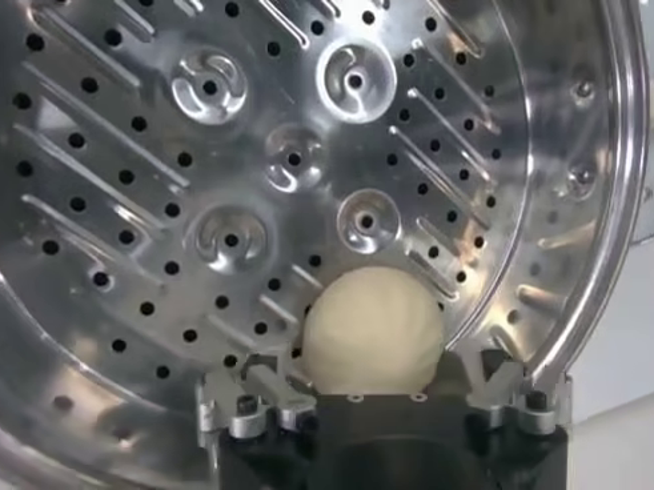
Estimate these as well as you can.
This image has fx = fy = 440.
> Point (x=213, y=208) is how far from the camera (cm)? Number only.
22.1
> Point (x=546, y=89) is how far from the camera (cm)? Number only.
22.3
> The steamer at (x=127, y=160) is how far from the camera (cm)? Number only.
21.0
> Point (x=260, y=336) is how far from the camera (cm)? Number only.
25.4
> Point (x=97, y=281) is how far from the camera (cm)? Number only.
21.3
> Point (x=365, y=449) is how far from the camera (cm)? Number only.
13.5
